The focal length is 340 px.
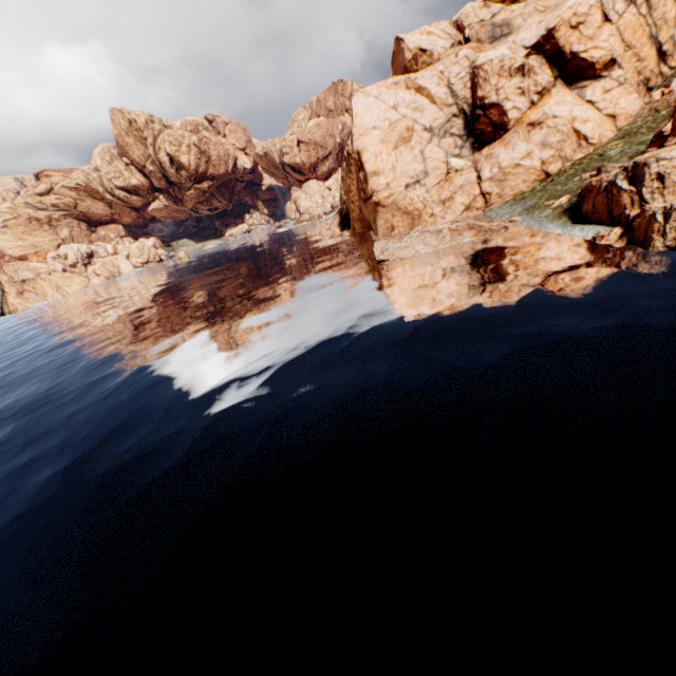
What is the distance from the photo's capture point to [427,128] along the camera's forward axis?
50188 millimetres

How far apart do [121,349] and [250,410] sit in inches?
894

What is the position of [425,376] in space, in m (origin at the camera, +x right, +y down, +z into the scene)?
(3.79, 1.68, 14.70)

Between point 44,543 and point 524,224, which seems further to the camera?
point 524,224

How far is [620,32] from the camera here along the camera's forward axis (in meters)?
40.8

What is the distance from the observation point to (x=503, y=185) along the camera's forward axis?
135 ft

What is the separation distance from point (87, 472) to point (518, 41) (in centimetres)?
6754

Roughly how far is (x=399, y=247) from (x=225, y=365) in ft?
68.3

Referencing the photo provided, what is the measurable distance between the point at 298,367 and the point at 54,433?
14831mm

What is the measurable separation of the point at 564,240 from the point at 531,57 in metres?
35.1

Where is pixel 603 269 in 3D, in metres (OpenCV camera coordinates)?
(15.08, -3.87, 19.19)

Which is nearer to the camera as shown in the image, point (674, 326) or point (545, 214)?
point (674, 326)

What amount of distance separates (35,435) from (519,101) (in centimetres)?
6080

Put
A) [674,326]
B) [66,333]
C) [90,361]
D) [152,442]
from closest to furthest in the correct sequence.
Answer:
1. [674,326]
2. [152,442]
3. [90,361]
4. [66,333]

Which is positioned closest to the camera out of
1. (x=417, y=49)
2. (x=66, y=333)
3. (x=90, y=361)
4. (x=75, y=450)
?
(x=75, y=450)

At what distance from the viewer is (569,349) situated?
13695mm

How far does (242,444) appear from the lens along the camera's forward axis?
547 inches

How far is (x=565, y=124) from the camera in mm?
39562

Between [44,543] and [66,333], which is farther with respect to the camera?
[66,333]

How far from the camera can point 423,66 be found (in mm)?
55625

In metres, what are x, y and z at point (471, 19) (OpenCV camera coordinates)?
(23.67, -56.41, 59.88)

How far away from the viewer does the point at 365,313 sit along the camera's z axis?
76.3 feet

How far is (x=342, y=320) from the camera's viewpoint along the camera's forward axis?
23.2 meters
